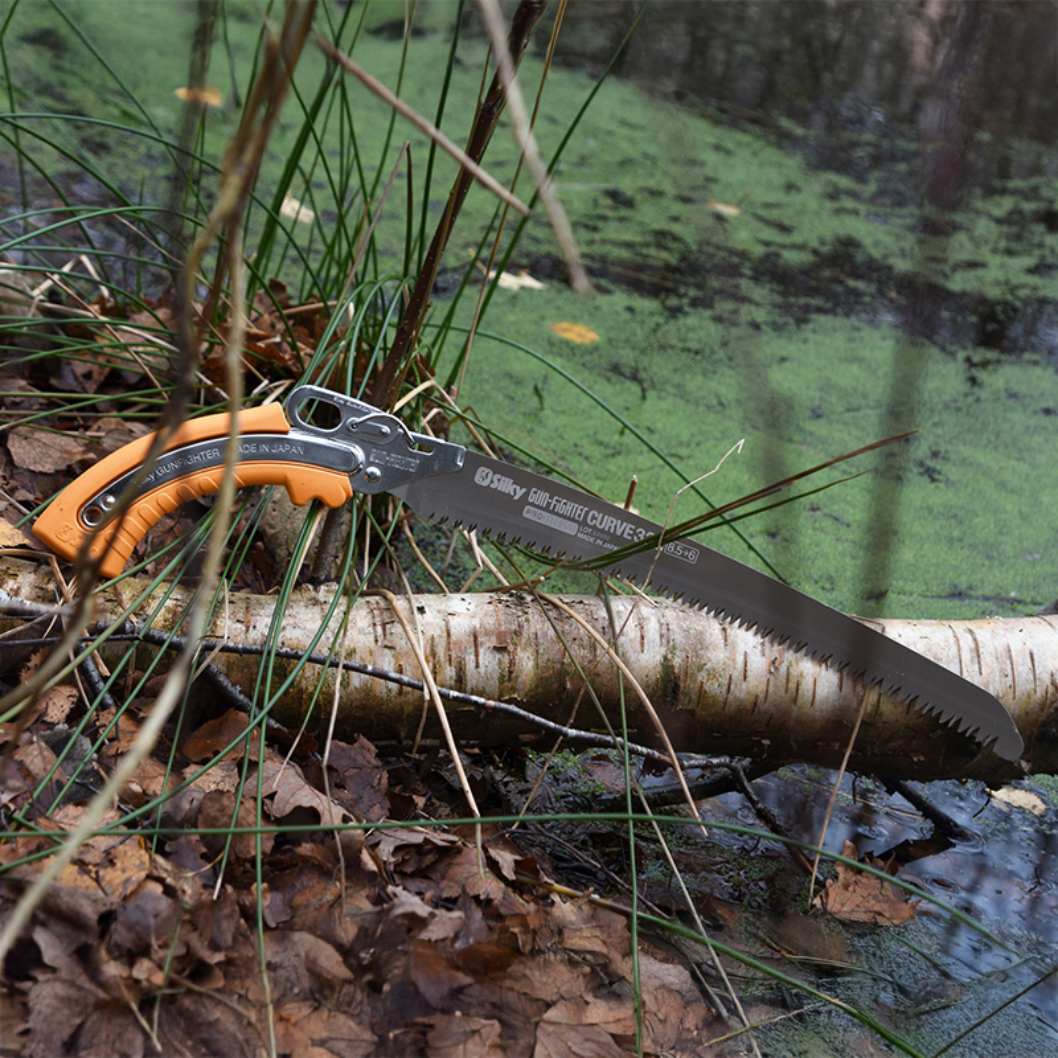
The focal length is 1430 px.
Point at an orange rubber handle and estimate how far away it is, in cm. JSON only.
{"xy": [176, 491], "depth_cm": 66.2}
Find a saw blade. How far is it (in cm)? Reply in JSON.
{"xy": [700, 583], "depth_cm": 75.4}
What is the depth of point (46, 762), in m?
0.61
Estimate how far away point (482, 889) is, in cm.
62.0
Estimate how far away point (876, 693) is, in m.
0.76
